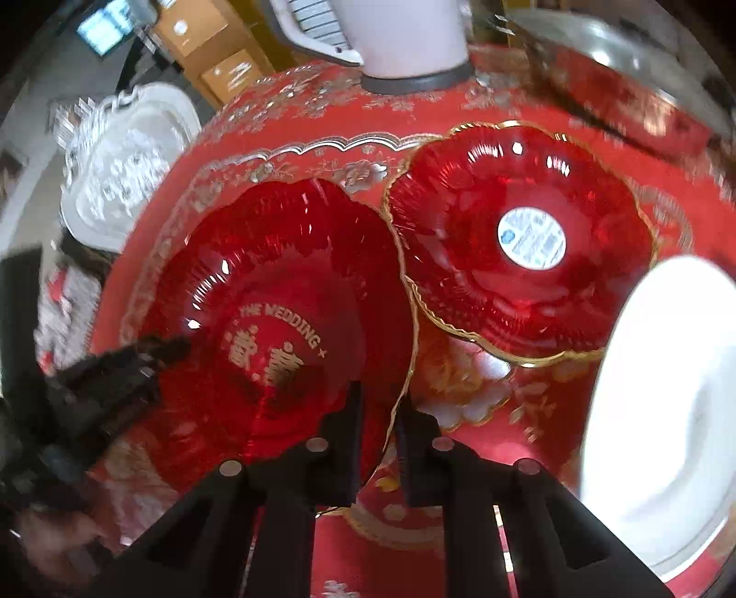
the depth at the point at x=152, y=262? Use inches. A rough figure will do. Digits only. 11
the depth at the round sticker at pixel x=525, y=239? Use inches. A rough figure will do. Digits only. 6
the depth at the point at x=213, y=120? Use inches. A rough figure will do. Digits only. 16
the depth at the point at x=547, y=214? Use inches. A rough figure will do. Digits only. 6
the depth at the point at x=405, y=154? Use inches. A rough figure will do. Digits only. 8
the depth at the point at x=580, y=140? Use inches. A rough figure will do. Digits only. 6
